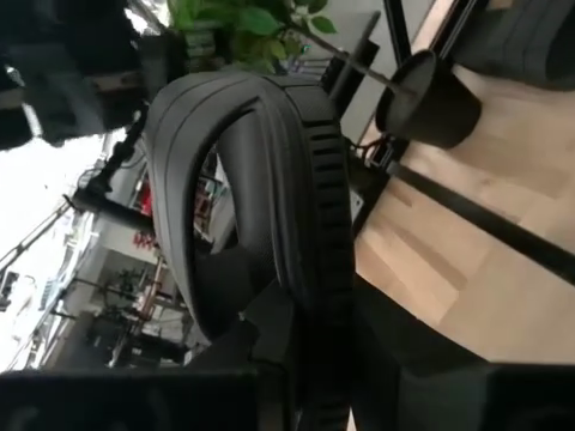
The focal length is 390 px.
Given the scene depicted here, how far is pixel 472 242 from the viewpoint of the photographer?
0.45 metres

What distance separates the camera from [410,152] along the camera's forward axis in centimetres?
63.8

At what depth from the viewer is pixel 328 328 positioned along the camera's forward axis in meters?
0.09

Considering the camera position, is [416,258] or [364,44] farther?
[364,44]

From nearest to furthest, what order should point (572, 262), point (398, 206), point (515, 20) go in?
point (572, 262), point (515, 20), point (398, 206)

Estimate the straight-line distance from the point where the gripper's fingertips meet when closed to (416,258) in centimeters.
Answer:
45.0

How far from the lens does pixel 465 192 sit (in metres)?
0.49

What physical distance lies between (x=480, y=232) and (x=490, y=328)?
0.383 ft

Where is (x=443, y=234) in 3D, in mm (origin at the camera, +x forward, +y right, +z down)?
(496, 198, 24)

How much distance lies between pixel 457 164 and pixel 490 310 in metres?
0.22

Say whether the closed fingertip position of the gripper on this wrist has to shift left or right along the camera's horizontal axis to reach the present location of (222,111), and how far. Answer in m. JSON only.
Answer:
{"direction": "left", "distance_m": 0.027}

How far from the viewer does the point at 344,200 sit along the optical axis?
0.300 ft

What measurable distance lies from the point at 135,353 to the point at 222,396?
4.87 metres

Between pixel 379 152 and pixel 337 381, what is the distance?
2.109 ft

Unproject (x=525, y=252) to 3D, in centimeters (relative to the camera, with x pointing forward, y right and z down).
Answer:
(38.1, 23.2, 3.6)

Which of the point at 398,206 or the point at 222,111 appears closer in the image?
the point at 222,111

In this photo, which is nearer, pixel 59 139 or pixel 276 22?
pixel 59 139

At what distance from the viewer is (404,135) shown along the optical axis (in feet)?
1.78

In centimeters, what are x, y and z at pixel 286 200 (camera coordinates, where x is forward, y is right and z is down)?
(9.0, 0.0, -0.3)

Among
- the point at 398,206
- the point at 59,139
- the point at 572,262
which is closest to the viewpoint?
the point at 59,139

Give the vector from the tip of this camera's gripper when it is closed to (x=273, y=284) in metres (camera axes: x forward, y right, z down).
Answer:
(-0.017, -0.011, -0.004)

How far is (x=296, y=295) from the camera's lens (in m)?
0.09

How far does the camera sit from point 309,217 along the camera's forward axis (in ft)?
0.29

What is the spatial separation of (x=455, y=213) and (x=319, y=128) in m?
0.45

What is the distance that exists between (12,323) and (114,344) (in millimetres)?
1116

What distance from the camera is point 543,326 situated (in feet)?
1.10

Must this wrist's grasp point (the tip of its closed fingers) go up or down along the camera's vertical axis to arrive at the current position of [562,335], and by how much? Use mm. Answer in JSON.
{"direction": "down", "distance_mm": 79}
